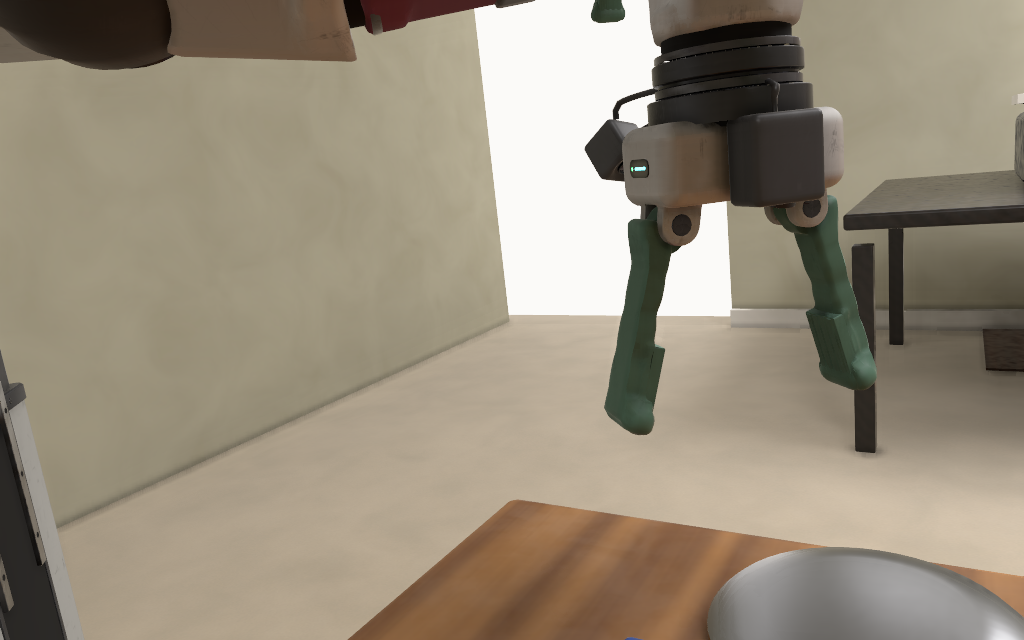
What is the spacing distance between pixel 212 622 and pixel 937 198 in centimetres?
247.5

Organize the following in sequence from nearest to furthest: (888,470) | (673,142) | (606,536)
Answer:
(673,142)
(606,536)
(888,470)

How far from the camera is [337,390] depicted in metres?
3.674

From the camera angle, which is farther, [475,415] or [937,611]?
[475,415]

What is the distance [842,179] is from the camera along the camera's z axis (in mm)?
3811

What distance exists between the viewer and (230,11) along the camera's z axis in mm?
232

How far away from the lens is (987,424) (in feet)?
8.317

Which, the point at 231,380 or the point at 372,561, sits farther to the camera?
the point at 231,380

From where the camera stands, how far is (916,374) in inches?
122.45

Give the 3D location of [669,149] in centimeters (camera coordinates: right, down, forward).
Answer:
(6.4, -6.9, 30.4)

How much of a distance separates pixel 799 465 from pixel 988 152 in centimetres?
209.5

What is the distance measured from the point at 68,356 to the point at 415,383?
1627 millimetres

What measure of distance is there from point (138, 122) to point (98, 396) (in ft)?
3.308

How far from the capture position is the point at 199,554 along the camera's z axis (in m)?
2.238

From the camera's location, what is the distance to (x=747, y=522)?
6.779 ft

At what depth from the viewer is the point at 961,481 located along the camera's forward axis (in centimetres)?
216.2

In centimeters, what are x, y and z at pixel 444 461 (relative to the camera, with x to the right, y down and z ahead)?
(-24.6, 51.6, 274.4)

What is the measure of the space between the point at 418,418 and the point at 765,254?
2.114m

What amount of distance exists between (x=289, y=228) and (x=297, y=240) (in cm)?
6.9

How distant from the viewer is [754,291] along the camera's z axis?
4.162 meters

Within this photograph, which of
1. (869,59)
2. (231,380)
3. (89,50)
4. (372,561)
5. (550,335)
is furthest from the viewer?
(550,335)

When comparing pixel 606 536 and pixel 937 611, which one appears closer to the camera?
pixel 937 611

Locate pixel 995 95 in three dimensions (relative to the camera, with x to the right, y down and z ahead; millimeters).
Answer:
(2194, -1019, 3415)
